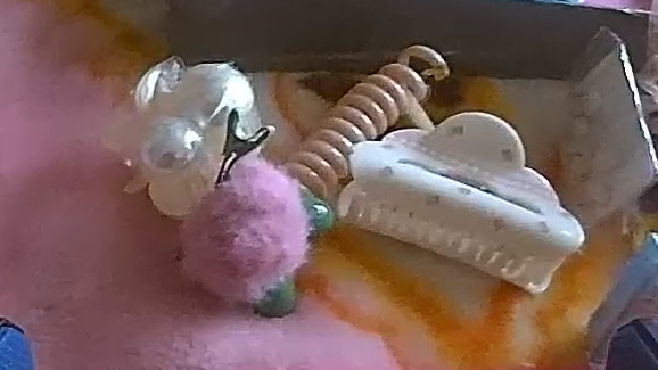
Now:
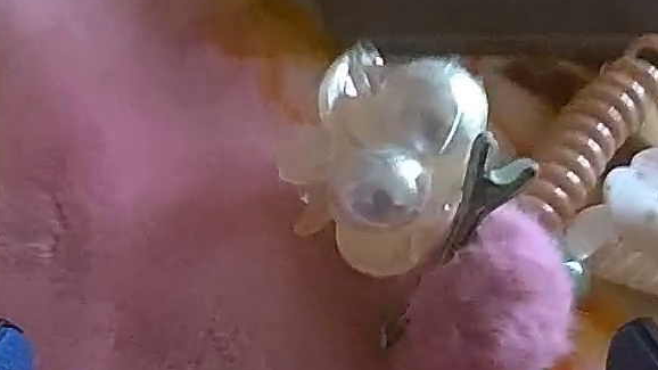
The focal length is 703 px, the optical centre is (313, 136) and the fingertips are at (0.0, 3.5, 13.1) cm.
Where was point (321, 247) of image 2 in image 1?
[142, 200]
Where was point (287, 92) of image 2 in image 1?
[132, 98]
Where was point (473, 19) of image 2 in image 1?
[286, 44]
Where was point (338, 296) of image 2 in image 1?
[152, 232]
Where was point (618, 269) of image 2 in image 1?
[372, 219]
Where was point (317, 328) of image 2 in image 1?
[132, 251]
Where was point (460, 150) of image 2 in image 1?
[222, 120]
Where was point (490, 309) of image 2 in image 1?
[230, 220]
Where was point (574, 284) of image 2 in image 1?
[314, 216]
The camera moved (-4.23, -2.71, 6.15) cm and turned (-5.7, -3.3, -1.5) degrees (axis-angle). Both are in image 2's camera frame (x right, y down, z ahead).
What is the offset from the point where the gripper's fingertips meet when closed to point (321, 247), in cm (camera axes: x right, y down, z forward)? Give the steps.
Same point in image 1: (142, 200)
Lens distortion: small
With the camera's turn undone = (142, 200) rotated by (5.7, 3.3, 1.5) degrees = (184, 126)
Parallax in x = 184 − 321 = -137 px
Pixels from centre = 184 − 313 = -129 px
Depth = (focal length × move right − pixels from centre × move ahead) ÷ parallax = (703 × (-4.23) − (-129) × 6.15) ÷ (-137) = (-2973.69 − (-793.35)) ÷ (-137) = -2180.34 ÷ (-137) = 15.9 cm
Right of the camera = (x − centre x) × depth ÷ focal length = (321 − 313) × 15.9 ÷ 703 = 0.2 cm
Down from the camera = (y − centre y) × depth ÷ focal length = (247 − 136) × 15.9 ÷ 703 = 2.5 cm
Offset = (right, down, depth) − fingertips = (0.2, 2.5, 15.9) − (0.0, 3.5, 13.1) = (0.2, -1.0, 2.8) cm
Between the fingers? no
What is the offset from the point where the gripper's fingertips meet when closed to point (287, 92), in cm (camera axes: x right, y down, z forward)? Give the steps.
Same point in image 1: (132, 98)
Lens distortion: small
With the camera's turn undone = (132, 98) rotated by (5.7, 3.3, 1.5) degrees = (175, 24)
Parallax in x = 175 − 287 = -112 px
Pixels from centre = 175 − 313 = -138 px
Depth = (focal length × move right − pixels from centre × move ahead) ÷ parallax = (703 × (-4.23) − (-138) × 6.15) ÷ (-112) = (-2973.69 − (-848.7)) ÷ (-112) = -2124.99 ÷ (-112) = 19.0 cm
Right of the camera = (x − centre x) × depth ÷ focal length = (287 − 313) × 19.0 ÷ 703 = -0.7 cm
Down from the camera = (y − centre y) × depth ÷ focal length = (92 − 136) × 19.0 ÷ 703 = -1.2 cm
Offset = (right, down, depth) − fingertips = (-0.7, -1.2, 19.0) − (0.0, 3.5, 13.1) = (-0.7, -4.7, 5.9) cm
Between the fingers? no
